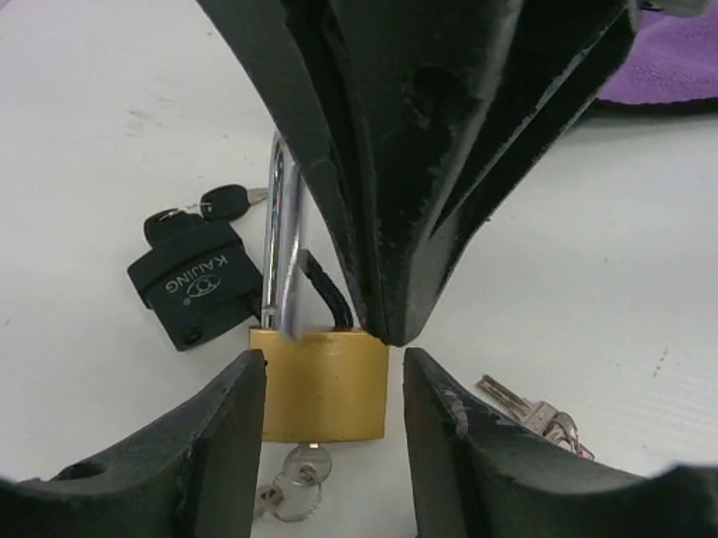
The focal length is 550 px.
1. Looking at this photo, what's the depth of point (x=472, y=139) in cm?
7.5 centimeters
2. How far is point (x=85, y=163) from me, looking through this camera in cm?
36.3 centimeters
3. Report the point-to-point distance between point (x=365, y=304) and point (x=85, y=163). Give it in cm.
31.6 centimeters
4. Less than 4 centimeters between the lens and point (x=291, y=37)? Yes or no?
no
5. How far back from the lens is point (x=354, y=421) in cm?
21.7 centimeters
6. Which is farther out, point (x=365, y=304) or point (x=181, y=283)?
point (x=181, y=283)
7. Camera distance of point (x=605, y=383) in cm?
22.9 centimeters
